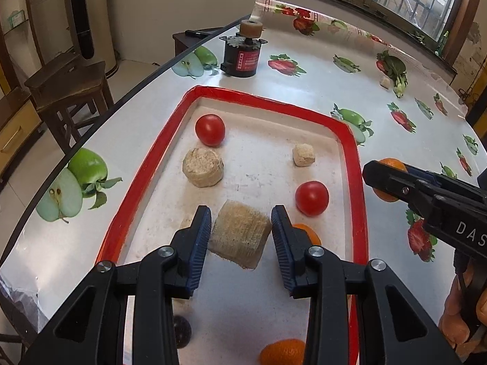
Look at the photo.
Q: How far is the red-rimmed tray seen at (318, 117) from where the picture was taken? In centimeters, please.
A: 24.9 centimeters.
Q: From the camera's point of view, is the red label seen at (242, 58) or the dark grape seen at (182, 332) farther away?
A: The red label.
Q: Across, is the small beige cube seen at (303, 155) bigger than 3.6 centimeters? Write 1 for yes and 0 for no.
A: 0
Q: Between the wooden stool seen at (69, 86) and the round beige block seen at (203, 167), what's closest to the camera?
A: The round beige block.
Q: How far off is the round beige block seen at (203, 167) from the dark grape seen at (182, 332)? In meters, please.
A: 0.134 meters.
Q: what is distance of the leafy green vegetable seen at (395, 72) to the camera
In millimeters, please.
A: 442 millimeters.
